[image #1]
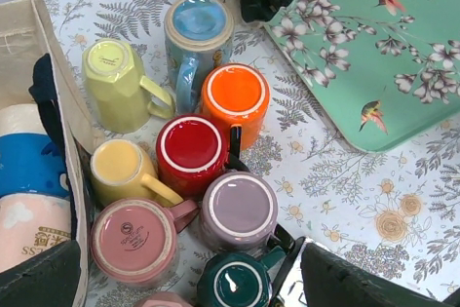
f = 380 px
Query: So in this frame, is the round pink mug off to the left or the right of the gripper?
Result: left
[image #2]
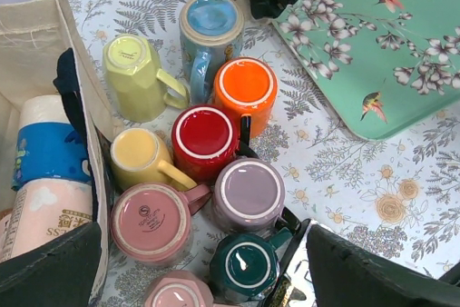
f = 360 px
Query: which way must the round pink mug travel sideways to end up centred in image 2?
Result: right
